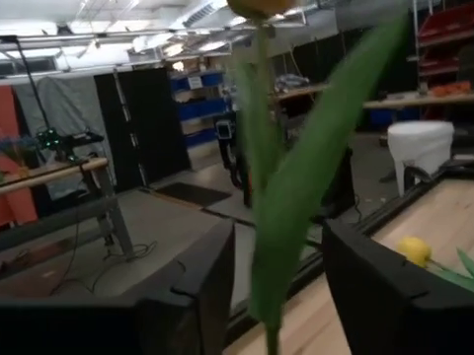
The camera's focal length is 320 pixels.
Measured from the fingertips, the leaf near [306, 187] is 1.2 inches away.
